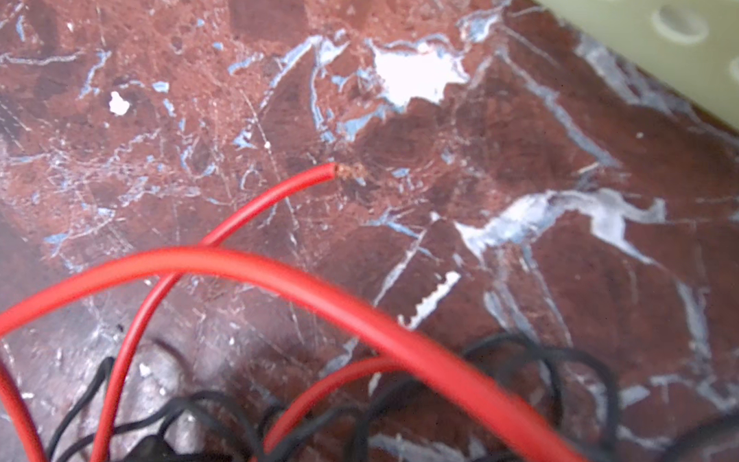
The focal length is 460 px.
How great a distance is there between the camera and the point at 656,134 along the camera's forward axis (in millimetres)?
105

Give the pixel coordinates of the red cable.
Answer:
(258, 270)

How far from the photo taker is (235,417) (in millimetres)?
109

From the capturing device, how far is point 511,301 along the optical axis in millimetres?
106

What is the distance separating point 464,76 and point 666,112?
0.044 meters

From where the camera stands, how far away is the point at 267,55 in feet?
0.373

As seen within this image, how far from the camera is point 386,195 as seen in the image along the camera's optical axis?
109mm

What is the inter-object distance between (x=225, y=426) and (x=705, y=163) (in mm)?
119

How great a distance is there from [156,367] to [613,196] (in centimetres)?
11.2

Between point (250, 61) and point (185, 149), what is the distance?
0.088ft

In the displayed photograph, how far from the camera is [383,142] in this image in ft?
0.361

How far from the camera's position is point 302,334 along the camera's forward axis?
0.109m

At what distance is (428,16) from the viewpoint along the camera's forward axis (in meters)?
0.111

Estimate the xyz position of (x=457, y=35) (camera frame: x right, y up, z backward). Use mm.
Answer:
(20, 44, -110)

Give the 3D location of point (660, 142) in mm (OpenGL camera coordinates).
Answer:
(62, 18, -105)
